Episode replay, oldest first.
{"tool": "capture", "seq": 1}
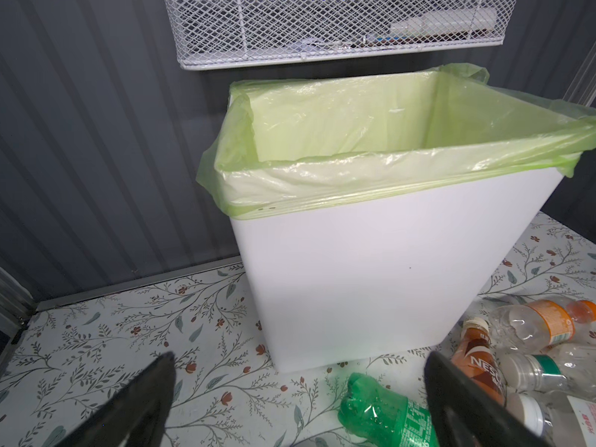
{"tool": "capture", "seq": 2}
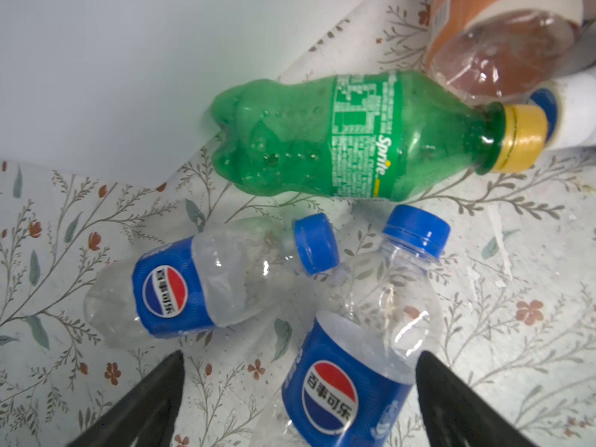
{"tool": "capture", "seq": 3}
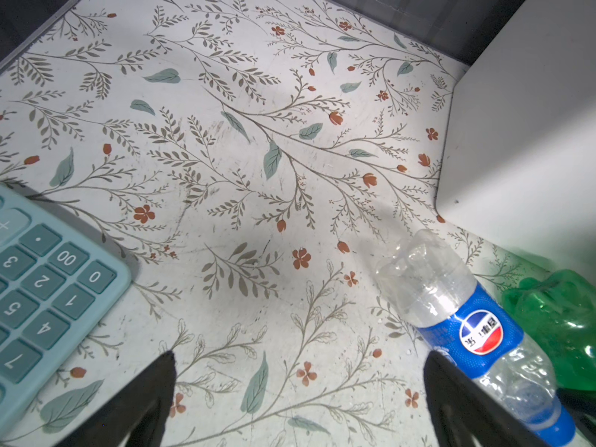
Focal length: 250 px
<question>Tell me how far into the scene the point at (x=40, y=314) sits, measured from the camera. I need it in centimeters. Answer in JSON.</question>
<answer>{"answer_cm": 15}</answer>
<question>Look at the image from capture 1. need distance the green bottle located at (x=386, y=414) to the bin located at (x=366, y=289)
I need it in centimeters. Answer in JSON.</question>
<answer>{"answer_cm": 15}</answer>
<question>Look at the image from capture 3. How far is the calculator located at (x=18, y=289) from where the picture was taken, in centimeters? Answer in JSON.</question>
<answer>{"answer_cm": 15}</answer>
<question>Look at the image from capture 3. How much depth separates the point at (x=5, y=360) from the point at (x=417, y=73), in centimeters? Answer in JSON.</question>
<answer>{"answer_cm": 19}</answer>
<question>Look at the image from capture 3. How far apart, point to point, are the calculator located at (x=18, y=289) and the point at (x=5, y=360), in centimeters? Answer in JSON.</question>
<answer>{"answer_cm": 4}</answer>
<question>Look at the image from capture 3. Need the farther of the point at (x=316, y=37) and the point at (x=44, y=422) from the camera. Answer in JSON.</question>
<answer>{"answer": "point at (x=316, y=37)"}</answer>
